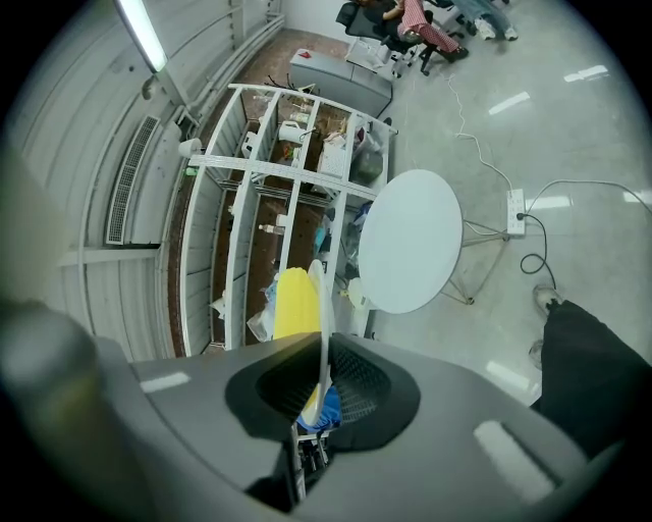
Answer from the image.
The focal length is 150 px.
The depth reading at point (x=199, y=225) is 1148 millimeters.
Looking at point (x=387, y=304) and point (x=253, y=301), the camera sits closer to point (x=387, y=304).
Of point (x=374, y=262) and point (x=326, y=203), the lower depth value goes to point (x=374, y=262).
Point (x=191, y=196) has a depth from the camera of 1417 millimeters.
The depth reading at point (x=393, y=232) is 499 millimeters.
